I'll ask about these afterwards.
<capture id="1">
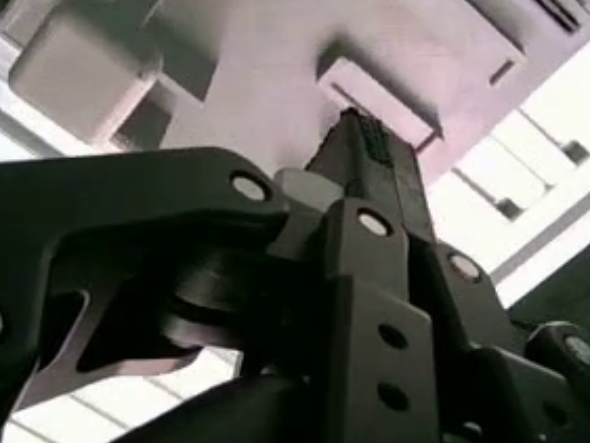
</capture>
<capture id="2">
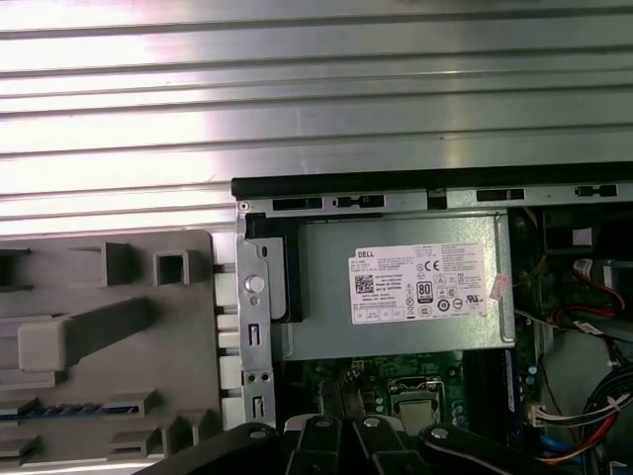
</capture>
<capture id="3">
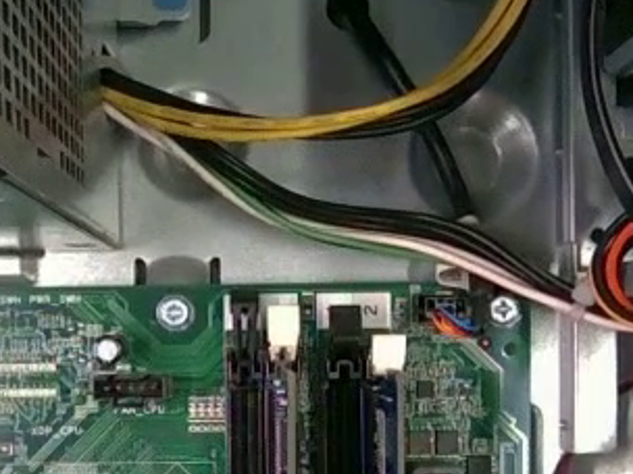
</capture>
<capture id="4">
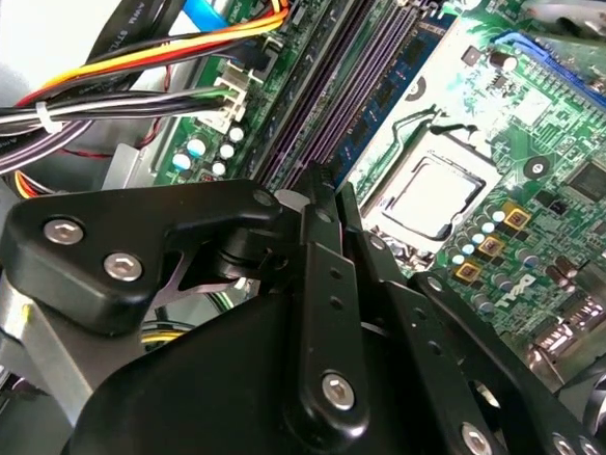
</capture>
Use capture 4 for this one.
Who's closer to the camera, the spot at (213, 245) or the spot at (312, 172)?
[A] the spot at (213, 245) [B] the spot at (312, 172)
A
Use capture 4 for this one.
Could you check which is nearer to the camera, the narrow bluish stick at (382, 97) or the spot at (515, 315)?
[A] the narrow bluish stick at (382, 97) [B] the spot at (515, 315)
A
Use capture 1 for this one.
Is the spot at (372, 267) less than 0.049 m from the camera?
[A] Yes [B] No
B
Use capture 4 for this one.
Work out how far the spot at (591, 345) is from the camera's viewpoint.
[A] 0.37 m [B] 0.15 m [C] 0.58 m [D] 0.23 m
D
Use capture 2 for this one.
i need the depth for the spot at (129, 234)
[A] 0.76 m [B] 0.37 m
B
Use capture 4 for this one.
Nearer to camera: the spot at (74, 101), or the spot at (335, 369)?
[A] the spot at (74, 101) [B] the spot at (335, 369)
B
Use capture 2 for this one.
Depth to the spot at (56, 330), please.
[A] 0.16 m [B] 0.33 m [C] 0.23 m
C
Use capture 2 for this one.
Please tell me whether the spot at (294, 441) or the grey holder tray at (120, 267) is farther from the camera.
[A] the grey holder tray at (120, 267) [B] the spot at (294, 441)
A
